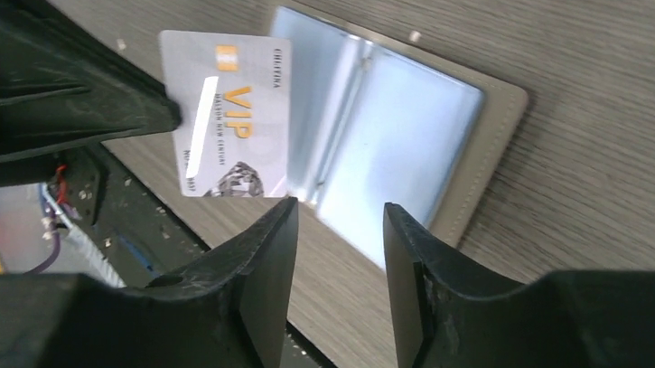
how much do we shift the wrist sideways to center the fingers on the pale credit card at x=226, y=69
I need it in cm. 4.7 cm left.
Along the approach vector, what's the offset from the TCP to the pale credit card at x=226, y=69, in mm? 54 mm.
